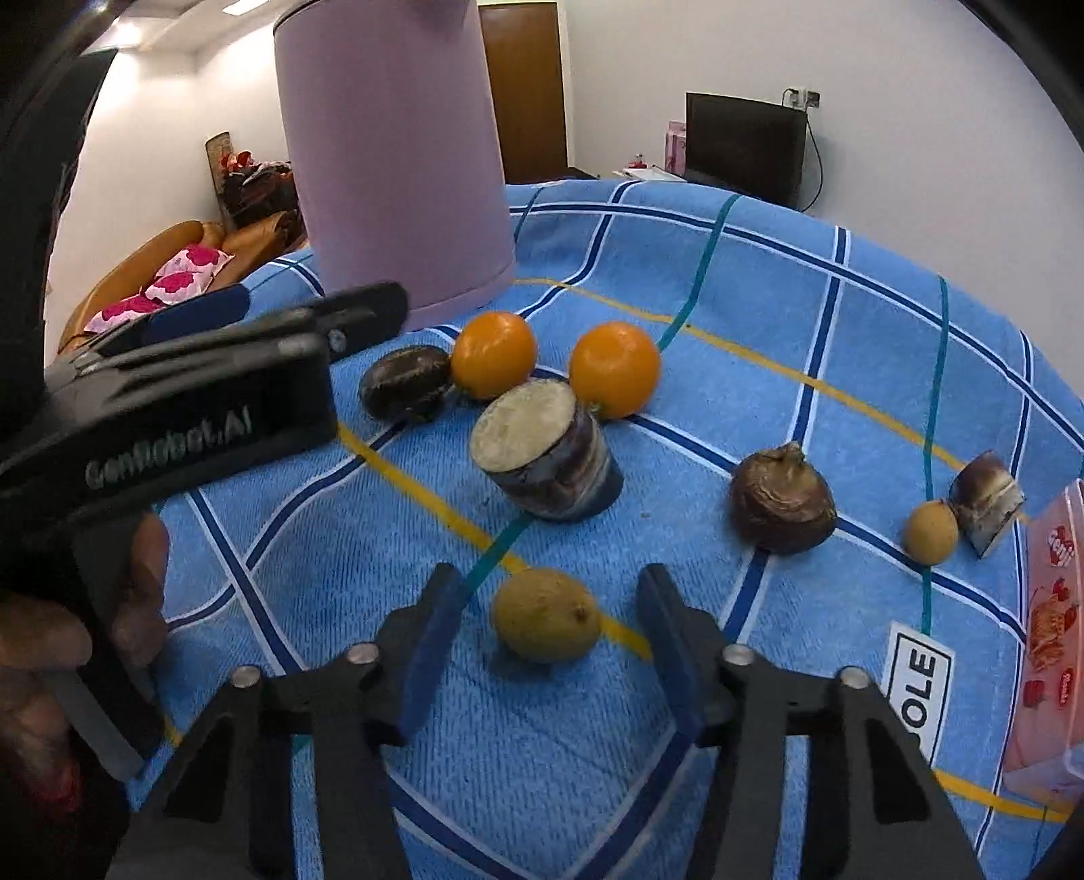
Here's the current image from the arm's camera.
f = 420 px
Q: In the horizontal range covered by the dark television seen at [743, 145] and the small yellow fruit seen at [547, 619], is the dark television at the right or left end?
A) left
B) right
A: B)
Q: If x were measured rightward from the left edge, which of the dark television and the image centre would have the higher x, the object or the centre?
A) the centre
B) the object
A: B)
Q: For a time-of-flight sensor at the lens, would the dark television or the small yellow fruit seen at [547, 619] return its echo later? Choose the small yellow fruit seen at [547, 619] or the dark television.
A) the small yellow fruit
B) the dark television
A: B)
